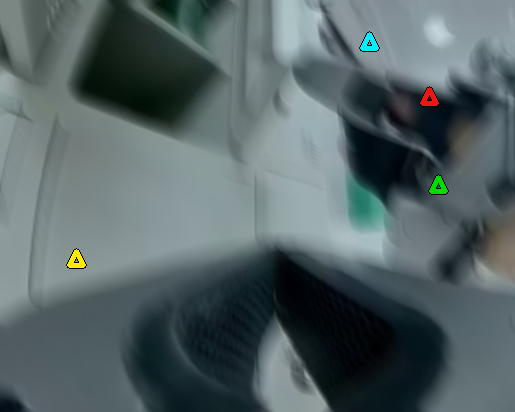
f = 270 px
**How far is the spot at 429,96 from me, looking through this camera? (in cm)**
Around 10.0cm.

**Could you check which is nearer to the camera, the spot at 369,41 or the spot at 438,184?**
It's the spot at 438,184.

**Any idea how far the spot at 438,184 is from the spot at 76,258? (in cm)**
The distance is about 26.3cm.

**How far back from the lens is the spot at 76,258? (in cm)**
Roughly 21.9cm from the viewpoint.

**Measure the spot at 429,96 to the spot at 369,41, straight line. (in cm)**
They're about 563.0cm apart.

